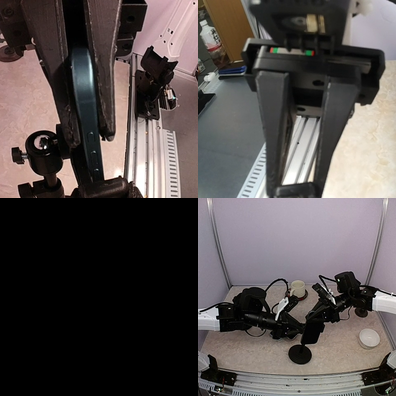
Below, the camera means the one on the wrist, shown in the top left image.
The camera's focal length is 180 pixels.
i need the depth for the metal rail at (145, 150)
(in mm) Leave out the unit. 405
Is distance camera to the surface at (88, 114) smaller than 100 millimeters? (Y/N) Y
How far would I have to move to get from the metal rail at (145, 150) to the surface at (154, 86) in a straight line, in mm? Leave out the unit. 178
